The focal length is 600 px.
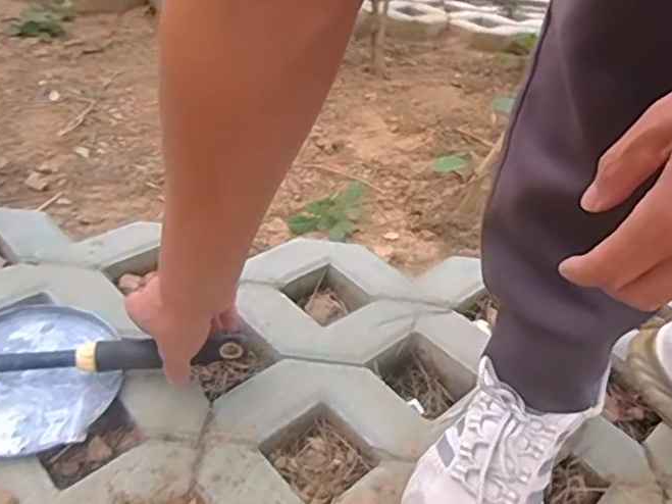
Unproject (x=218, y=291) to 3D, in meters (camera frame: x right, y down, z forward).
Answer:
(-0.084, 0.028, 0.430)

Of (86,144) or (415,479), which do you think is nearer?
(415,479)

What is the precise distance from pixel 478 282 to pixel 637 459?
0.813 ft

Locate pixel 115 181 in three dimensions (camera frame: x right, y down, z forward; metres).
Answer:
(-0.345, -0.111, 0.931)

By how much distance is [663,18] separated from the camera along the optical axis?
0.988 feet

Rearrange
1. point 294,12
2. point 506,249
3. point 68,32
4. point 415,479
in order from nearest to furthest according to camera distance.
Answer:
1. point 294,12
2. point 506,249
3. point 415,479
4. point 68,32

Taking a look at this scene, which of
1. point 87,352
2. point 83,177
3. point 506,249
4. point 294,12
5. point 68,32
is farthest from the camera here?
point 68,32

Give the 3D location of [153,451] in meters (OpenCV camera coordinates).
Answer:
(-0.151, 0.165, 0.493)

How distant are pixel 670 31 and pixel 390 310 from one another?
0.407 m

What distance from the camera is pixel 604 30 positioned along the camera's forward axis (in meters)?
0.300

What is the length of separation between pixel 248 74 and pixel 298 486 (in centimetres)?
36.1

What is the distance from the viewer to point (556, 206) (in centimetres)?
37.0

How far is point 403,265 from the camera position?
0.801 m

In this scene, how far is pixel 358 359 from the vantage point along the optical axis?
60.1 cm

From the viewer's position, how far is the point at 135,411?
1.707 ft

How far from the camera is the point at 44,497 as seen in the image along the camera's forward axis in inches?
17.92

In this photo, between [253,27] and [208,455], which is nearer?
[253,27]

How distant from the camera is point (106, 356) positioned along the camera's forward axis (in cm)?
51.7

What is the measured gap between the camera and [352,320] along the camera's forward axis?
0.637 metres

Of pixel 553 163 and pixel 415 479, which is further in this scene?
pixel 415 479

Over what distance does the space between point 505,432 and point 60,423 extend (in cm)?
34.4

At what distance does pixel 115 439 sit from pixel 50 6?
4.353ft

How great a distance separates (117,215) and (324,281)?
0.338 m
